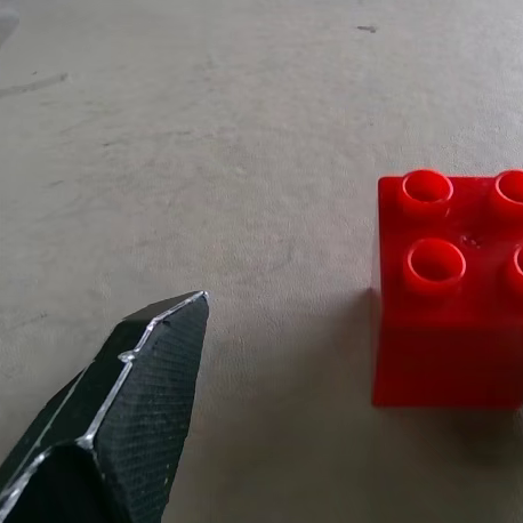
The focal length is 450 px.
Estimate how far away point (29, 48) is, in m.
0.19
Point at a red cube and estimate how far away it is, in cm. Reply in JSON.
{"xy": [483, 307], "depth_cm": 7.1}
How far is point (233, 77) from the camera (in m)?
0.17
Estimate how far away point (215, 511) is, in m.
0.08
